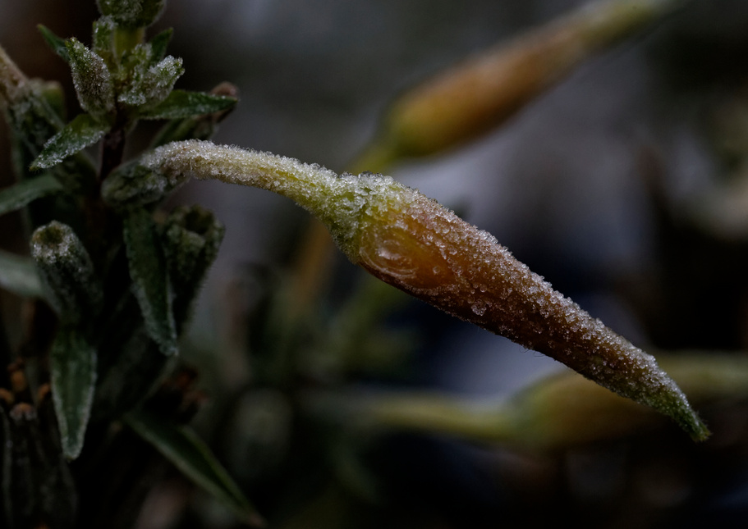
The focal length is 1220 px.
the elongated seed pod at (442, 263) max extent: 3.3 cm.
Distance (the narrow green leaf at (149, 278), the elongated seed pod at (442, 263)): 1.7 cm.
